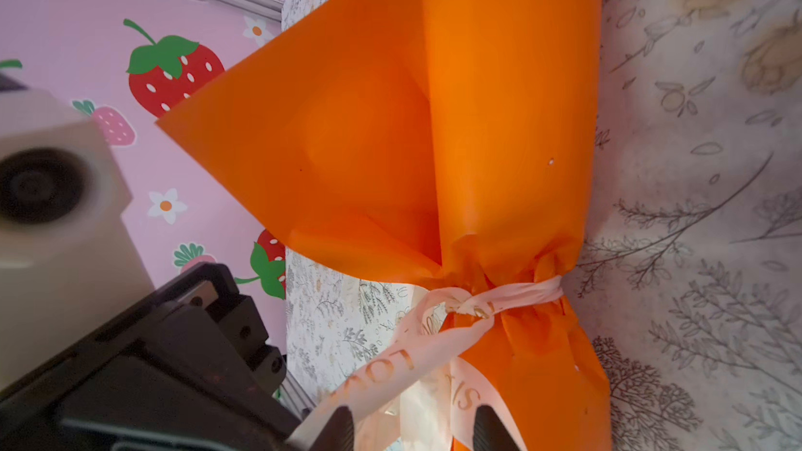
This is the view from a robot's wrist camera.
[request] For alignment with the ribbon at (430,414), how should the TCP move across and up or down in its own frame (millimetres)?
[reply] right 8 and down 36
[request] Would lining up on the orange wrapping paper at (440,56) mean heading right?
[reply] Yes.
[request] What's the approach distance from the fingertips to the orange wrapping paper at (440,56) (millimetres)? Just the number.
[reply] 86
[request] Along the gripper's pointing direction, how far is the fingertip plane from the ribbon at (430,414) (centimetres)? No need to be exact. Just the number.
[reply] 3
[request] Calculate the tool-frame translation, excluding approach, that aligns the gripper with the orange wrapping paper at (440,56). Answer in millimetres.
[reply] right 13 and up 91
